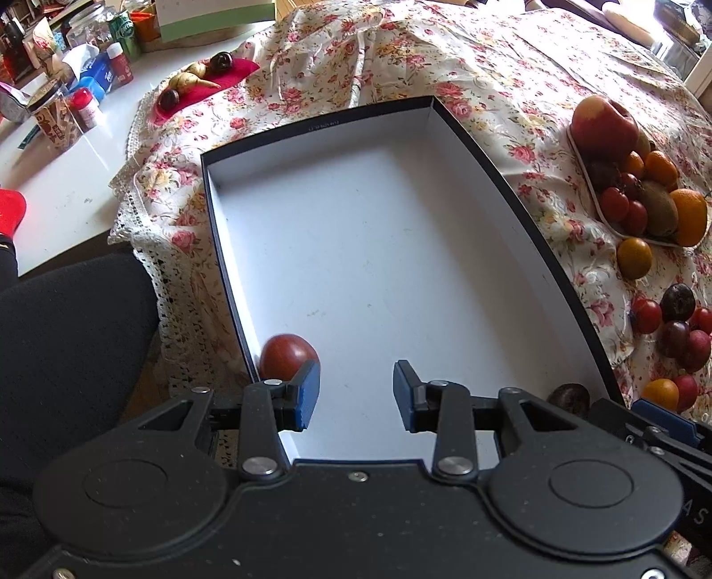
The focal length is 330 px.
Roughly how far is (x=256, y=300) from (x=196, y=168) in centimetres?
20.7

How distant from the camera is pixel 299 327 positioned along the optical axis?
0.717 ft

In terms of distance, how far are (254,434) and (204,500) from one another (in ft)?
0.081

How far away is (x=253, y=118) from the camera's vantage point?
0.376m

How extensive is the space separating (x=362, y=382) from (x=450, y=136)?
214 millimetres

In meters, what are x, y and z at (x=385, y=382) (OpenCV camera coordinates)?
(0.016, 0.059, 0.208)

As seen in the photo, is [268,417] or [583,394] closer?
[268,417]

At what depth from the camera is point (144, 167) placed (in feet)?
0.977

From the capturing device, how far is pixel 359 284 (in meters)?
0.232

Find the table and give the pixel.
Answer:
(66, 186)

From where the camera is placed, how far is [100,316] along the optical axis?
15.1 centimetres

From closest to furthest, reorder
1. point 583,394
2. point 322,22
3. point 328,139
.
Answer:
point 583,394, point 328,139, point 322,22

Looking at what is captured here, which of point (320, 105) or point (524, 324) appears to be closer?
point (524, 324)

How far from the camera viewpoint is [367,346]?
21.6cm

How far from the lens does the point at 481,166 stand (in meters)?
0.242

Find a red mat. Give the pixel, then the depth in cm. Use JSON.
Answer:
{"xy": [231, 75], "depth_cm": 43.9}

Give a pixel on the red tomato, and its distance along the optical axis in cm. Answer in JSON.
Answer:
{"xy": [286, 356], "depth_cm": 18.3}

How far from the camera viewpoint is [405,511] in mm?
49

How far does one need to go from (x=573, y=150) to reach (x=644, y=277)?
0.480 ft

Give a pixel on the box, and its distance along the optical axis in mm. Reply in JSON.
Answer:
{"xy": [475, 197], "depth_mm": 260}

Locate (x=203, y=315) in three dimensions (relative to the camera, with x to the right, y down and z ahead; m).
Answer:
(-0.112, 0.018, 0.221)
